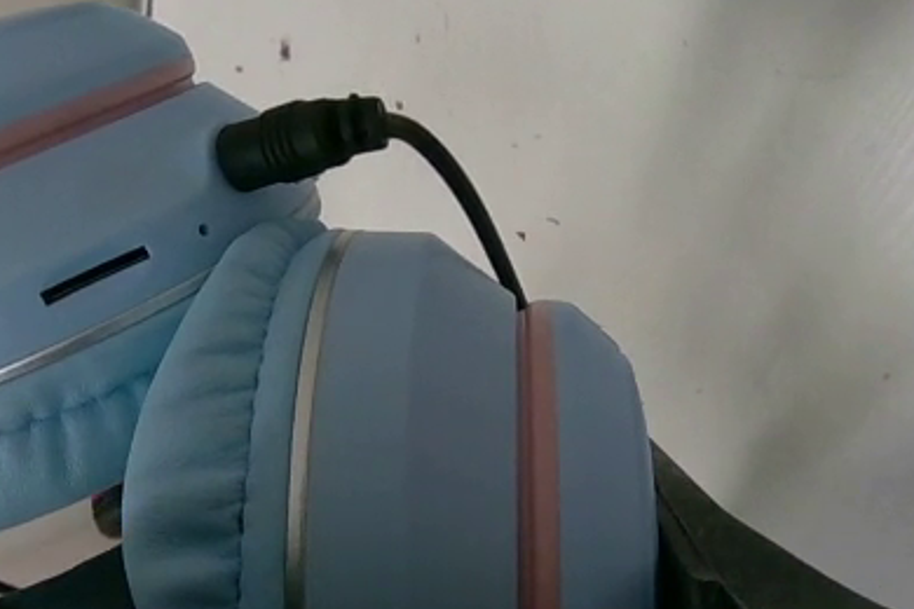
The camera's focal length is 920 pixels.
For the black plug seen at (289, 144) to end up at the headphones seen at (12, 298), does it shift right or left? left
Regarding the picture, is the headphones down or up from the black plug? down
